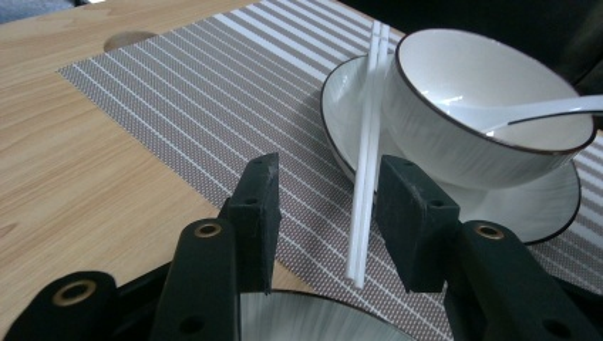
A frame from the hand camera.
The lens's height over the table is 6 inches.
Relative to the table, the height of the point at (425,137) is 2 inches.
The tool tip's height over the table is 3 inches.
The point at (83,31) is 0 inches above the table.
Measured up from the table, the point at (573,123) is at 3 inches.
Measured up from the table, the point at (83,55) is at 0 inches.
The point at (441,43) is 3 inches above the table.
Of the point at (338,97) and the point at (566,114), the point at (338,97) is lower.
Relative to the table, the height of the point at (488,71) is 2 inches.
